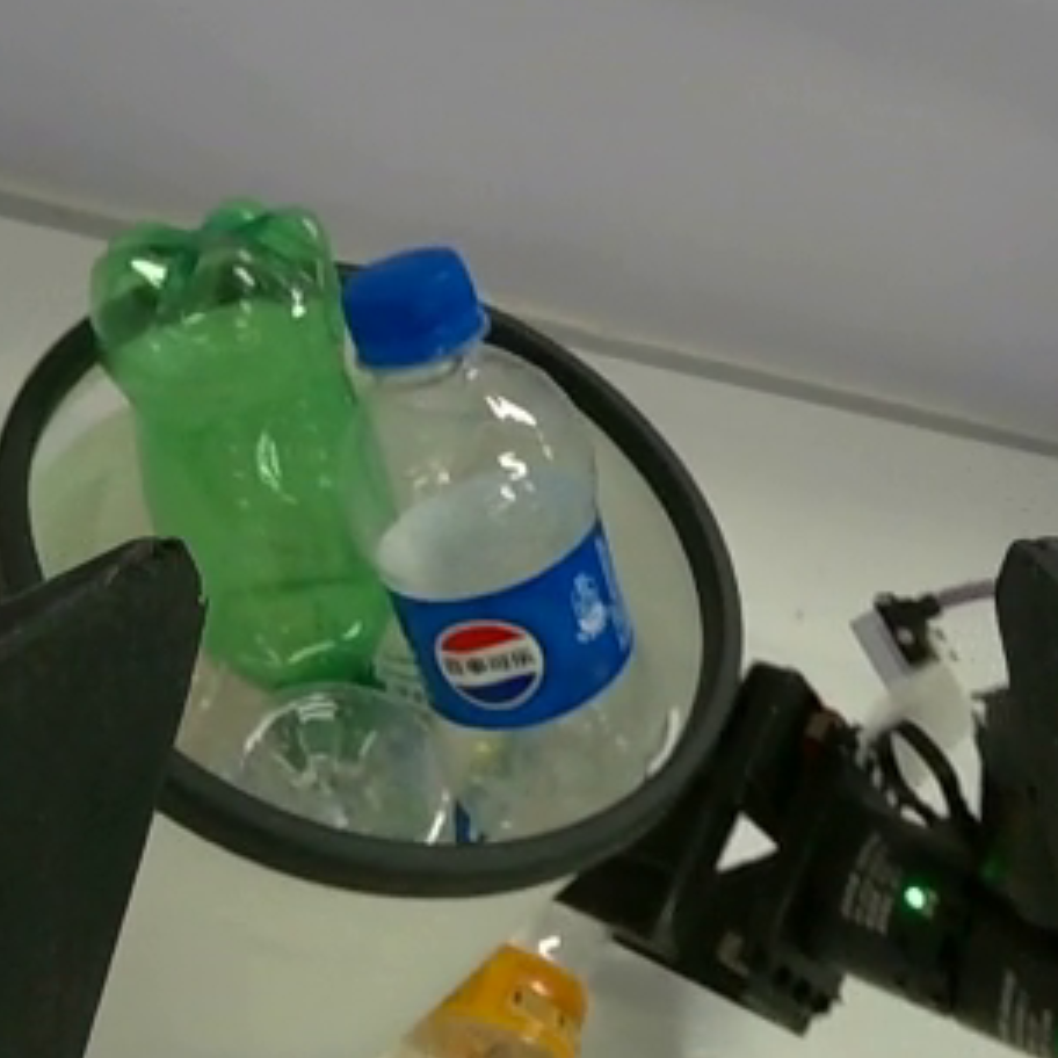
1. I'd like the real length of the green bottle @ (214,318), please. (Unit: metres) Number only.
0.114
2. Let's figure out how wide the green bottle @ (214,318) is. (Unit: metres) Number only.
0.049
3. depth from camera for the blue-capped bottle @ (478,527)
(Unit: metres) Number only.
0.315
